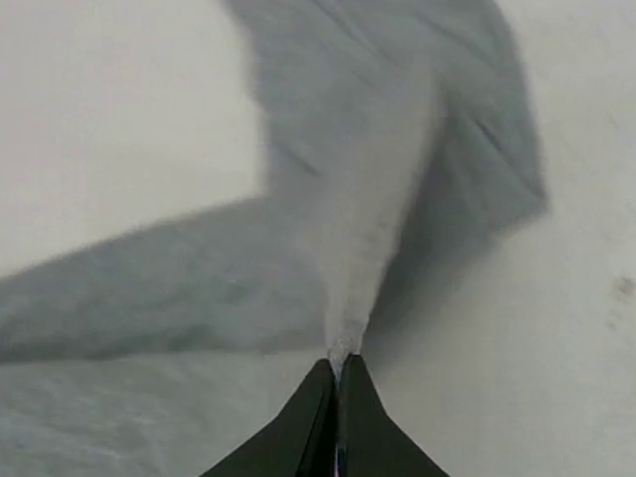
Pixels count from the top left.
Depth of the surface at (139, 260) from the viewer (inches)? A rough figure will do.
It's roughly 17 inches from the lens.

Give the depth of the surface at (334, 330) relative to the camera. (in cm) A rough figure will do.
35 centimeters.

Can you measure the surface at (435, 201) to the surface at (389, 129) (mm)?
Roughly 49 millimeters.

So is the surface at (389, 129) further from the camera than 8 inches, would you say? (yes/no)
yes

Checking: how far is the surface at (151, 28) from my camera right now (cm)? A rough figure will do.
The surface at (151, 28) sits about 49 centimeters away.

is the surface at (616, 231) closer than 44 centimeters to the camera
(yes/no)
yes

